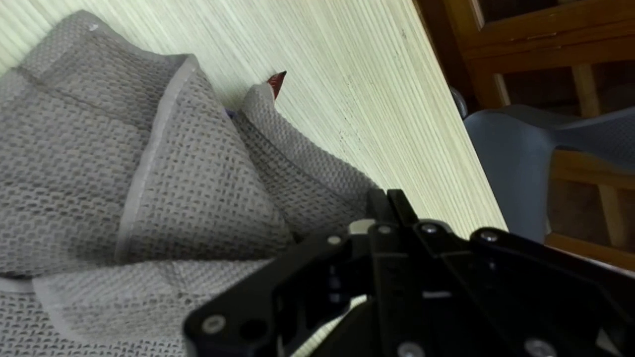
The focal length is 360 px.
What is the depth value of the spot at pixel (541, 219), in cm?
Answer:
107.3 cm
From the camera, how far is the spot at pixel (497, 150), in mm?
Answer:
931 mm
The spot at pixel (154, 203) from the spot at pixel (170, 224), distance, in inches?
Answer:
0.6 in
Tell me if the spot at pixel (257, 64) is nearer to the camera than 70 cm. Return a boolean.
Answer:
true
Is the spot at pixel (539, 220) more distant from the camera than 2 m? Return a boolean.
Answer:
false
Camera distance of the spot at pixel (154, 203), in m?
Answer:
0.207 m
